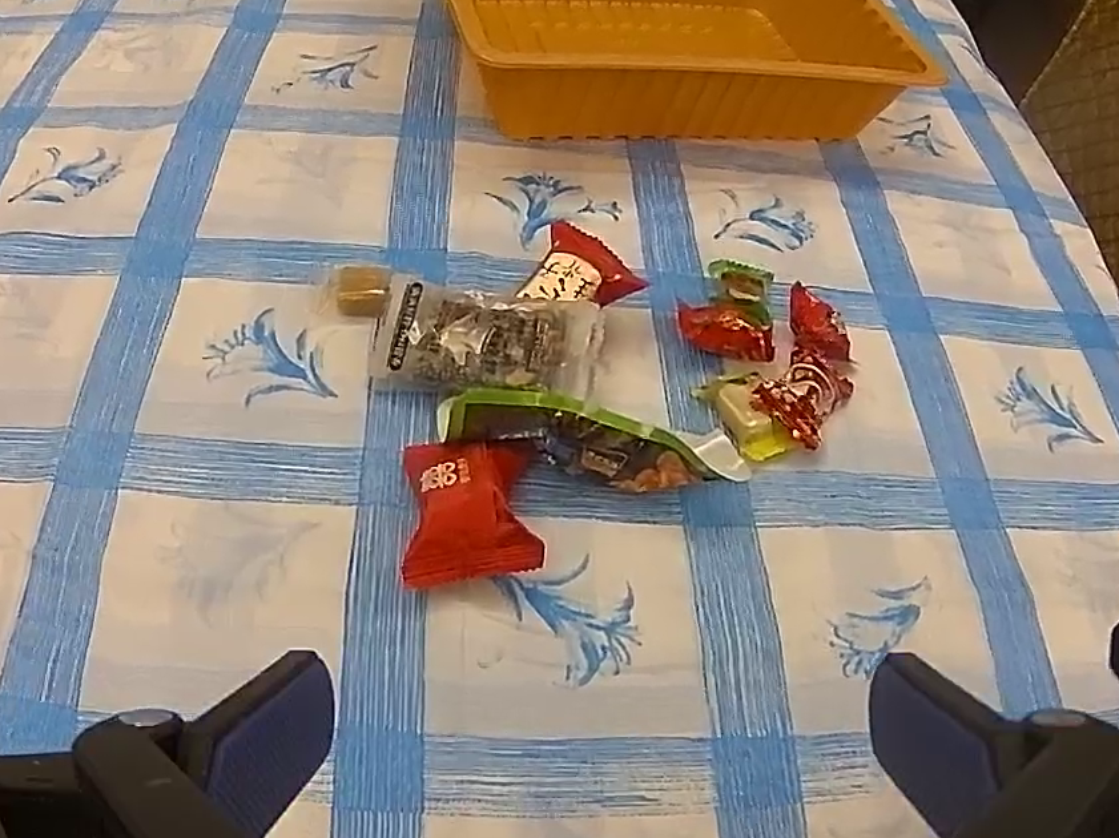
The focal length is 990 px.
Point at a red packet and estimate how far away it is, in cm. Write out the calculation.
Pixel: (466, 512)
Opposite edges: (457, 440), (474, 580)
Size in pixels = sqrt((474 - 457)**2 + (580 - 440)**2) = 141 px
Physical size ~ 5.1 cm
Depth = focal length * physical size / size in pixels = 990 * 5.1 / 141 = 35.8 cm
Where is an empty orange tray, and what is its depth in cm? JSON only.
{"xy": [842, 24], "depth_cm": 58.5}
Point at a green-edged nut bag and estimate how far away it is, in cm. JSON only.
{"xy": [596, 446], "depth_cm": 35.7}
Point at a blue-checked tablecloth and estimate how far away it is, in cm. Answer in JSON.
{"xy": [124, 330], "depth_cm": 38.2}
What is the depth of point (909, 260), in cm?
50.2
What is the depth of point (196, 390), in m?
0.37
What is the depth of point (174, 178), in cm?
44.5
